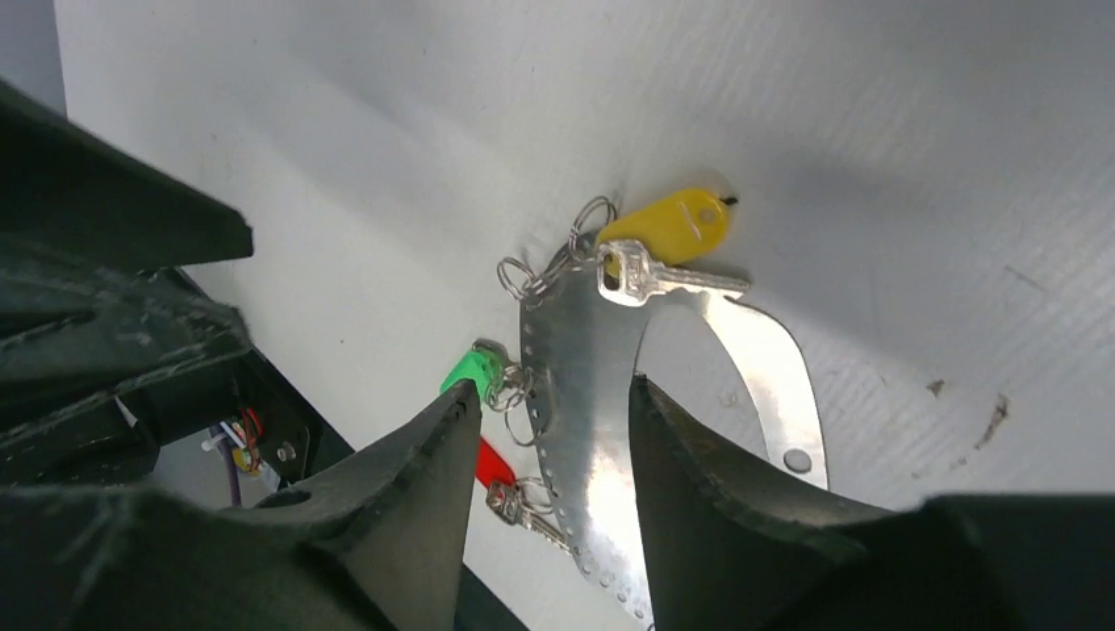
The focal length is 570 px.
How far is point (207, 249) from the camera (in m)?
0.188
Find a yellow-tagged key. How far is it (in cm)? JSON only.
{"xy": [679, 226], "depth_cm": 18.5}
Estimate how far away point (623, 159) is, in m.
0.193
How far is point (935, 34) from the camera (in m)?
0.137
